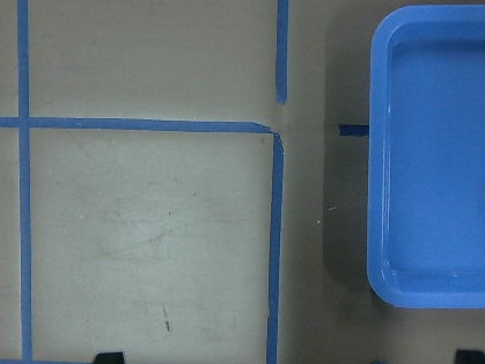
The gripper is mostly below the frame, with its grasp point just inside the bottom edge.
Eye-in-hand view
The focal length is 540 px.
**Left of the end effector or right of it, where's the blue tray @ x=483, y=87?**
Right

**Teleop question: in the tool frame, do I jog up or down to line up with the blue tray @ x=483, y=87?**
Up

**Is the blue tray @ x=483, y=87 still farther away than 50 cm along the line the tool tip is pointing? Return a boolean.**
False

